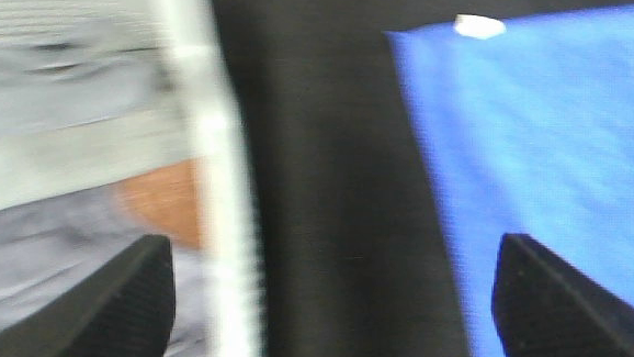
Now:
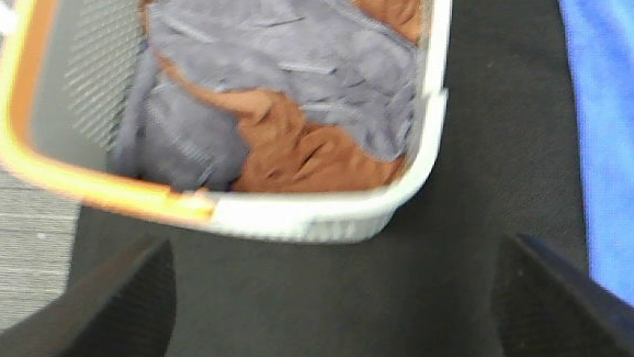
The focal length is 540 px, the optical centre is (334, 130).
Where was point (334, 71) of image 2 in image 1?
hidden
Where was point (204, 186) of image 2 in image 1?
out of view
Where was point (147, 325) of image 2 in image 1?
on the gripper
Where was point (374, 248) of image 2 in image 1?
out of view
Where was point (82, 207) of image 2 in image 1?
out of view
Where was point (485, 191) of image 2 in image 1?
out of view
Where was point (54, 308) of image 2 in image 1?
on the gripper
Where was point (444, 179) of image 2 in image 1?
out of view
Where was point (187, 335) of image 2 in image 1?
out of view
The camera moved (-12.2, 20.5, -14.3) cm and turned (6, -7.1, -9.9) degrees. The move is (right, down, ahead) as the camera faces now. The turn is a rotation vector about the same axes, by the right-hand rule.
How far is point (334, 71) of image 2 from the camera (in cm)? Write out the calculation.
Same point in image 1: hidden, so can't triangulate
Depth by eye: about 49.2 cm
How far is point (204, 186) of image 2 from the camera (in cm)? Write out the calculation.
Same point in image 1: out of view, so can't triangulate
Depth by eye: about 44.4 cm
